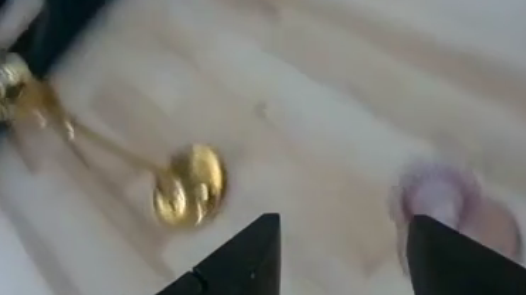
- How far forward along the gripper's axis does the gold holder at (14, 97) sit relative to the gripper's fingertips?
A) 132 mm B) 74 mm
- A)
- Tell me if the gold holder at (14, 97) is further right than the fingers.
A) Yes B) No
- B)
